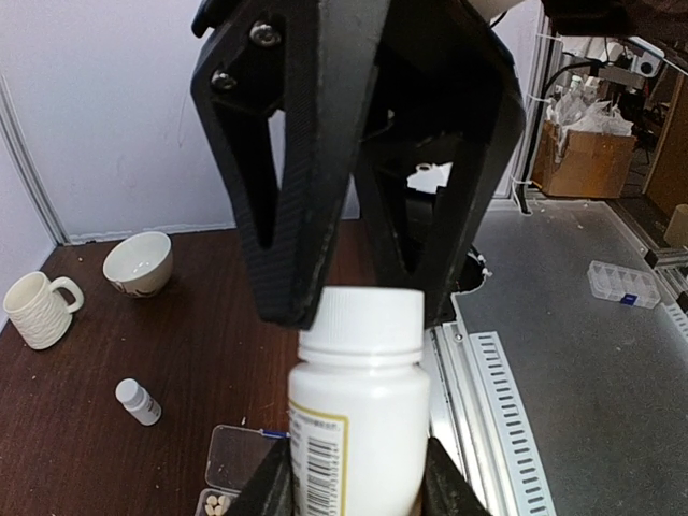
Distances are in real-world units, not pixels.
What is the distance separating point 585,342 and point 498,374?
0.15m

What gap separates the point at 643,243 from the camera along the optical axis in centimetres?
56.8

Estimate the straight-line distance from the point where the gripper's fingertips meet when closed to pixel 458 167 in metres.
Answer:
0.09

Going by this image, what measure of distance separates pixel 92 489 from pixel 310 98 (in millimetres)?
454

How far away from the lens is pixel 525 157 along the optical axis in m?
0.61

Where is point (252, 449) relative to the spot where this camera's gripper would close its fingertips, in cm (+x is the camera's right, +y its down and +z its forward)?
(-10.7, 13.5, 24.2)

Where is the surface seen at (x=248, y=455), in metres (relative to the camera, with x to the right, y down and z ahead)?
(-0.109, 0.192, 0.331)

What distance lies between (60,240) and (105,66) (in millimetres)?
427

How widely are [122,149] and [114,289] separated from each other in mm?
267

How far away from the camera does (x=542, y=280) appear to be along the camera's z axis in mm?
507

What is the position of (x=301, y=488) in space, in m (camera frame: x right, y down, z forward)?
(-0.012, 0.049, 0.071)

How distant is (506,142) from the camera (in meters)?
0.10

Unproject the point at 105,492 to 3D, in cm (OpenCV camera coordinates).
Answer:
(-27.2, 24.5, 28.0)

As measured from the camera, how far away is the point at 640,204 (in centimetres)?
211.9

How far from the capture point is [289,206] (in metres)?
0.07

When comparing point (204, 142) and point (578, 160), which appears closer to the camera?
point (204, 142)

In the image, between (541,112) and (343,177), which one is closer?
(343,177)

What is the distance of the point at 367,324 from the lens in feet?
0.23

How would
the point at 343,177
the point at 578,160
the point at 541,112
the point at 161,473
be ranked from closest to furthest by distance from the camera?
the point at 343,177
the point at 161,473
the point at 541,112
the point at 578,160

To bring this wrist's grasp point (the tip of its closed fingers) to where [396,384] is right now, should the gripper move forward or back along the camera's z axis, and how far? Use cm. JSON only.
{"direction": "back", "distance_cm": 2.3}

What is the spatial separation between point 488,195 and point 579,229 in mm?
641

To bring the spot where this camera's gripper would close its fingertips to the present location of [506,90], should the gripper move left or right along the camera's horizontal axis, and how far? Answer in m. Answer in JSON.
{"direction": "right", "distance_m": 0.045}

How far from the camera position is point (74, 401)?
1.182ft

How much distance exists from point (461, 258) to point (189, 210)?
2.224 feet

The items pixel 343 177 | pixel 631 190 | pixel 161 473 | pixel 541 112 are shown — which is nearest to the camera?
pixel 343 177

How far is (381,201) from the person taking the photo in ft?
0.40

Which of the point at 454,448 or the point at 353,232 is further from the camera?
the point at 353,232
